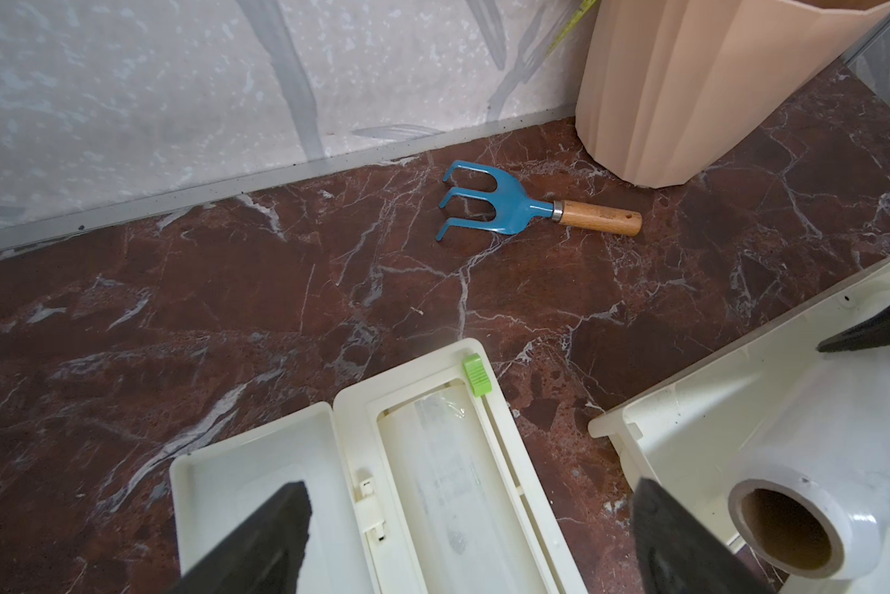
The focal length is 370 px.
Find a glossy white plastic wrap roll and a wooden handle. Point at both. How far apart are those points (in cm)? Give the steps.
Glossy white plastic wrap roll: pixel (823, 470), depth ≈ 14.7 cm
Wooden handle: pixel (580, 214), depth ≈ 34.7 cm
Offset in the image plane ≈ 14.1 cm
Depth offset = 34.7 - 14.7 = 20.0 cm
Distance = √(offset in the image plane² + depth offset²) = √(14.1² + 20.0²) = 24.5 cm
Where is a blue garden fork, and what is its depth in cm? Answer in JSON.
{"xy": [515, 207], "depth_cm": 34.3}
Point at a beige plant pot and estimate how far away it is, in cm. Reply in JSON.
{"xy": [704, 49], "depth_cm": 25.7}
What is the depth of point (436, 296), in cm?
32.0
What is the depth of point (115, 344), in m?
0.275
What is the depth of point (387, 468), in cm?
19.0
